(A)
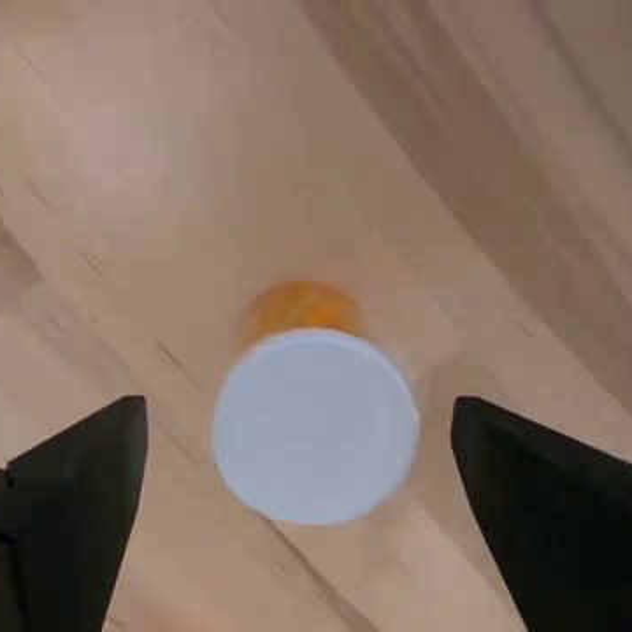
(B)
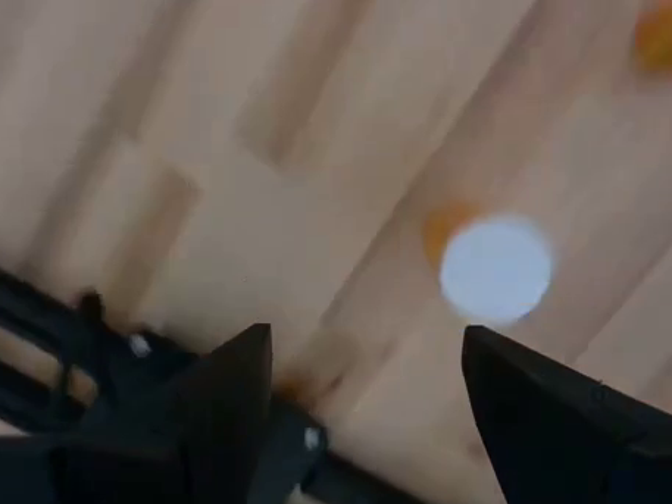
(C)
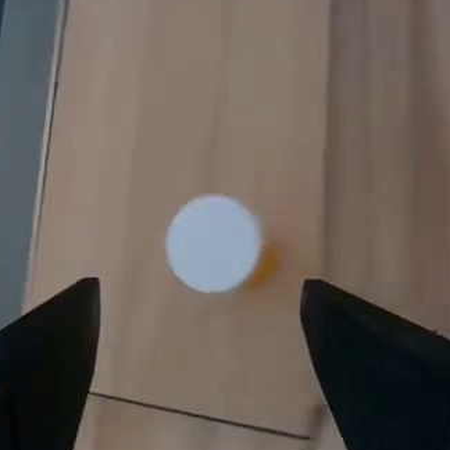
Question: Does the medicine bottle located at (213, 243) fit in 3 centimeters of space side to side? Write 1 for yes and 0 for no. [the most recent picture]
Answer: 0

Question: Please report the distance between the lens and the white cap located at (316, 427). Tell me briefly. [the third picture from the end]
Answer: Approximately 12.3 centimeters.

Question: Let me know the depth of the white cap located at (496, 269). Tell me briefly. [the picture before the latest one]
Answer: Roughly 19.5 centimeters.

